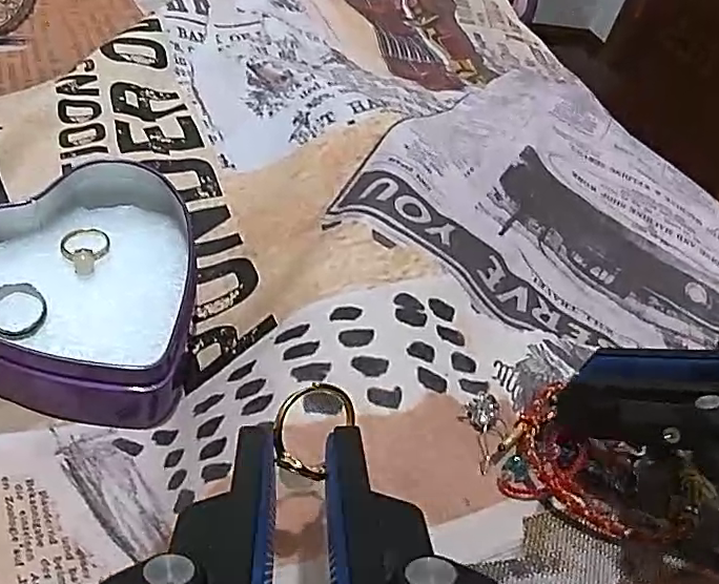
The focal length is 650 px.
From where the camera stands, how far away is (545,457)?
186mm

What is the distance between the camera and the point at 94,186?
0.237 meters

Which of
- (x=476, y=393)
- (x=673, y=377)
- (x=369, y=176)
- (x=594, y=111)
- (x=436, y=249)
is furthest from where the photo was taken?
(x=594, y=111)

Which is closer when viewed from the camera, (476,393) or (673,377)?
(673,377)

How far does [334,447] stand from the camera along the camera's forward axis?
114mm

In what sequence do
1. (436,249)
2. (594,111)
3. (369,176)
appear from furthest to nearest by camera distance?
(594,111)
(369,176)
(436,249)

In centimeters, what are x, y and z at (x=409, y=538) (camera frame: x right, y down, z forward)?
(0.8, 3.7, 9.1)

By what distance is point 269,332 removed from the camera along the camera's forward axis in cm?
21.7

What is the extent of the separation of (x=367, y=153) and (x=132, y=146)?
0.110 m

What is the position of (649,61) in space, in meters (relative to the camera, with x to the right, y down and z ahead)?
(0.989, -0.767, 1.925)

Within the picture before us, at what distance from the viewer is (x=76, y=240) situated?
0.226m

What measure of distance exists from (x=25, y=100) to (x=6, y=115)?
2.5cm

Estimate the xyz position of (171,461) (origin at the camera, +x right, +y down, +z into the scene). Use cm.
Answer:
(-5.9, 5.5, 19.6)

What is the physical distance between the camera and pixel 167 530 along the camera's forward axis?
17.6 centimetres

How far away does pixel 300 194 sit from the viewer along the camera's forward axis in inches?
10.91

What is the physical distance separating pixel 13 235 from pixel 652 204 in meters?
0.330

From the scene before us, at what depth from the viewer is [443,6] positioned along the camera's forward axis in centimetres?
57.5

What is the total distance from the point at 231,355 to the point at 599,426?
4.86 inches

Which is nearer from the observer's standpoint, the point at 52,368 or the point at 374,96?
the point at 52,368

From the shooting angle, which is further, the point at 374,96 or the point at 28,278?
the point at 374,96

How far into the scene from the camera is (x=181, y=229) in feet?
0.757

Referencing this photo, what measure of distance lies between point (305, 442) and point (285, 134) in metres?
0.183

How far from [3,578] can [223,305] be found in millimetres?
131
